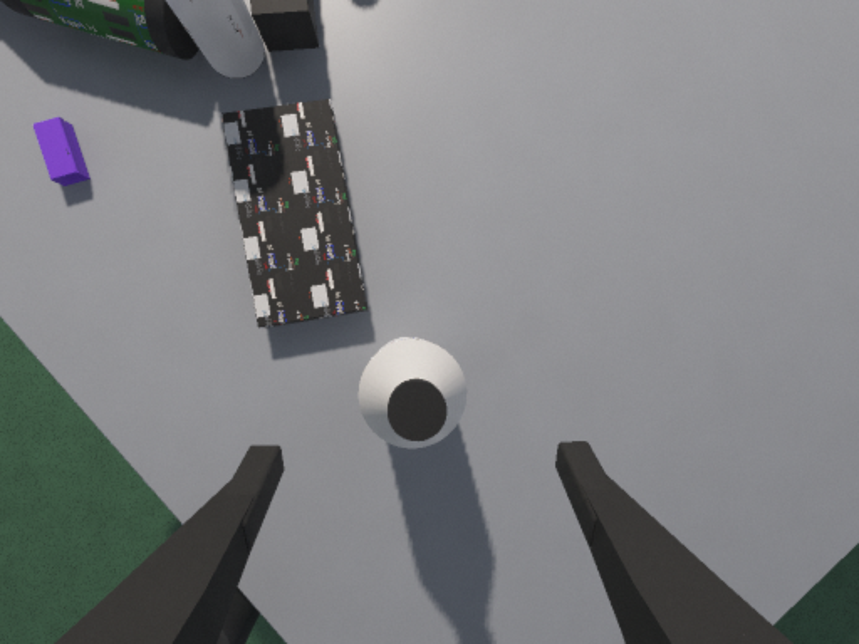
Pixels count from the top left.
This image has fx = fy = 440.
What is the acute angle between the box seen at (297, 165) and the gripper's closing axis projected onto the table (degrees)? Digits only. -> 80
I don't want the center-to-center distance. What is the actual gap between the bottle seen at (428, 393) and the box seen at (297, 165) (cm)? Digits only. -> 4
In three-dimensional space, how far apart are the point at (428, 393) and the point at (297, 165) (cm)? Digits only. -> 27
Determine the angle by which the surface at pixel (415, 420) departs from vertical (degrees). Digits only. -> 90
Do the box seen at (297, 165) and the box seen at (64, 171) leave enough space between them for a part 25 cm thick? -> no
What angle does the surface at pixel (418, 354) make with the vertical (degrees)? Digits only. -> 28
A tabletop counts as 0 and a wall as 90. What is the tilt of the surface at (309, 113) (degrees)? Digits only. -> 0
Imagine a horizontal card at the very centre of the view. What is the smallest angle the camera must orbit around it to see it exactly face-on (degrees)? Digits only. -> 4
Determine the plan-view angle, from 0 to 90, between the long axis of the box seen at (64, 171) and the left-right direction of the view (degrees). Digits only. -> 72
